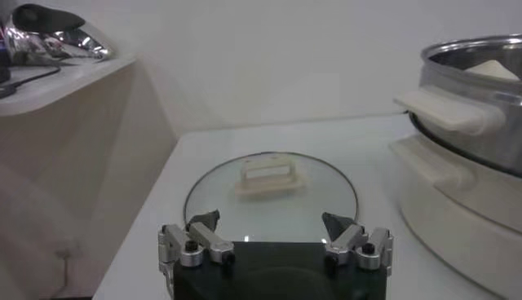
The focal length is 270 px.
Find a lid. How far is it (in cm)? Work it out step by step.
Pixel: (271, 191)
Edge pixels: (189, 195), (357, 198)
Size in the image = sqrt((357 - 189)^2 + (198 - 195)^2) = 168 px
Actual size: about 28.3 cm
Depth = focal length * actual size / size in the image = 270 * 28.3 / 168 = 45.5 cm
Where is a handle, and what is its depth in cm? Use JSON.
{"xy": [455, 112], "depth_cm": 22.0}
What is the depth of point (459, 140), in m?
0.248
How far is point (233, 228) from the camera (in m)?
0.397
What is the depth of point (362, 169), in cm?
49.9
